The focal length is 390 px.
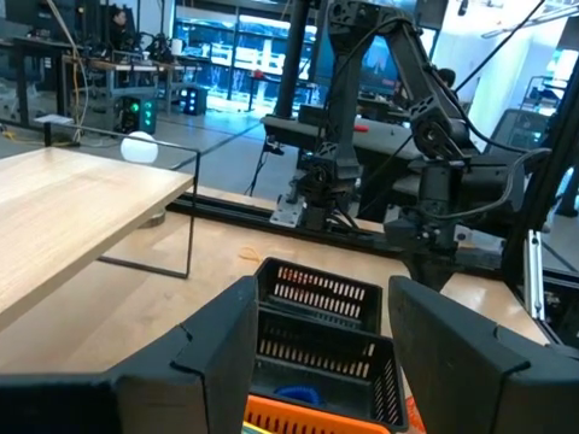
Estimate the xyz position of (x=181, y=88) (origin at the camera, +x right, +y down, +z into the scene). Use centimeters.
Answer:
(-130.7, -155.5, 471.9)

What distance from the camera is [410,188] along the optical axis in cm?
100.1

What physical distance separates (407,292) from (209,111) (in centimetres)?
496.6

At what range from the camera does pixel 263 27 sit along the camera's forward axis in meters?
4.384

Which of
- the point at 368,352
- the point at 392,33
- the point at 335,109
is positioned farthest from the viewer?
the point at 335,109

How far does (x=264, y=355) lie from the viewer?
1.357 ft

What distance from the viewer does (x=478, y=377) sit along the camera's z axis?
0.065m

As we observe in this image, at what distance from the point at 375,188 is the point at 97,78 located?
4259 millimetres

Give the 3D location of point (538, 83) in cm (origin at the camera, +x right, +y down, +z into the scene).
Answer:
(227.2, -121.7, 356.9)

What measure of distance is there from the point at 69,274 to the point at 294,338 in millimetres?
229

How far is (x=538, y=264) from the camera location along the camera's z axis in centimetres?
64.8

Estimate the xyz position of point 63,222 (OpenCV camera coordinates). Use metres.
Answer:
(-0.185, 0.004, 0.315)

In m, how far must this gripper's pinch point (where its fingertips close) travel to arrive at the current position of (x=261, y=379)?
0.313

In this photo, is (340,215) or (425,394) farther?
(340,215)

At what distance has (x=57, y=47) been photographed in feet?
12.692

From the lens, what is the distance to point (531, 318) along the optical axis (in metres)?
0.598

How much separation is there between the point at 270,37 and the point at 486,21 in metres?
2.200

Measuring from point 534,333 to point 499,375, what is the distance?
615 millimetres

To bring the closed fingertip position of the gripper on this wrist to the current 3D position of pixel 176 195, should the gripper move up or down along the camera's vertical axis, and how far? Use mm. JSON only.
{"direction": "up", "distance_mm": 44}

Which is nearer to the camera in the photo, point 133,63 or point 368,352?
point 368,352

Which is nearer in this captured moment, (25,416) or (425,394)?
(25,416)

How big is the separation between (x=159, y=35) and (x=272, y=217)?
4501 millimetres

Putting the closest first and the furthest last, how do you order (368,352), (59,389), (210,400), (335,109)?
(59,389), (210,400), (368,352), (335,109)

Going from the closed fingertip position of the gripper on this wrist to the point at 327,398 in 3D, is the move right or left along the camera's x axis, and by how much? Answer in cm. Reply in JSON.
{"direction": "right", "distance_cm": 2.8}

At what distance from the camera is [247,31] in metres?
4.435

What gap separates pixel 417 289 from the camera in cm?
9.3

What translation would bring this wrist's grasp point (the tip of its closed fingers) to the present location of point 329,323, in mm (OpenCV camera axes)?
(33, 89, 292)
